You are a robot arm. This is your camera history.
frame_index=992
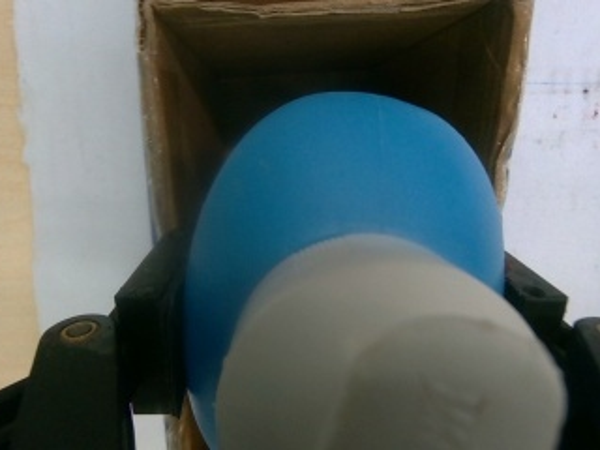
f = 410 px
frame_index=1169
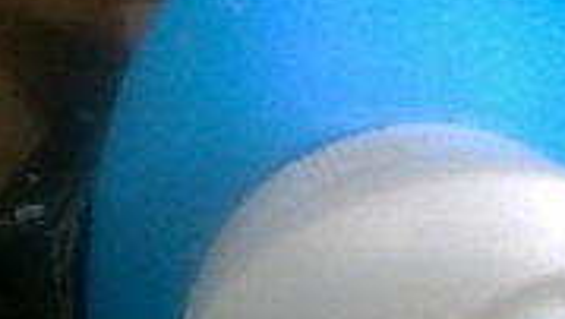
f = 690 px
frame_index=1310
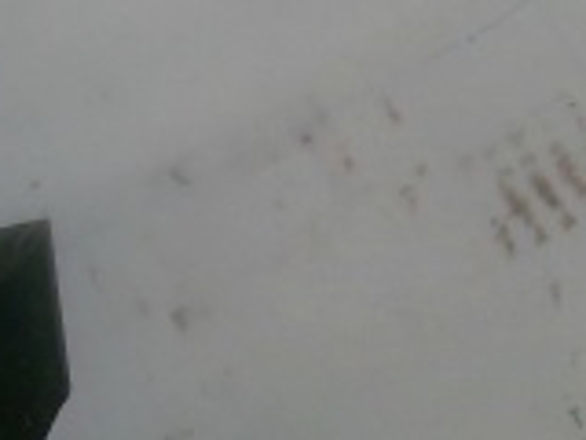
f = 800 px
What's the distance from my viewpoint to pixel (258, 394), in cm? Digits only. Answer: 28
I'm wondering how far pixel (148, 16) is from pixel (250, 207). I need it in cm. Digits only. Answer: 8
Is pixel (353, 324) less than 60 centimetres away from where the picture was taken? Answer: yes
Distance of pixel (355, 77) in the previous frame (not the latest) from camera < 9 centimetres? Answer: yes
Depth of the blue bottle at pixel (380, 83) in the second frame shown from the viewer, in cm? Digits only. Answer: 7
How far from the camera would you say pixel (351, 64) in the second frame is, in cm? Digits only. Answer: 7
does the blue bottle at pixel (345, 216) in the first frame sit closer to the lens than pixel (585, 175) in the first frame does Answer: yes
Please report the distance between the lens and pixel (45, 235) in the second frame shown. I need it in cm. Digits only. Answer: 8
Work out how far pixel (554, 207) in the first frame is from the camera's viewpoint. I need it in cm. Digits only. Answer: 30
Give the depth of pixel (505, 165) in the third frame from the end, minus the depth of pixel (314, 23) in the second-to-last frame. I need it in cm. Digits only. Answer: 4
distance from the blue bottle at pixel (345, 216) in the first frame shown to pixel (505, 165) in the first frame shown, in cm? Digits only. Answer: 6
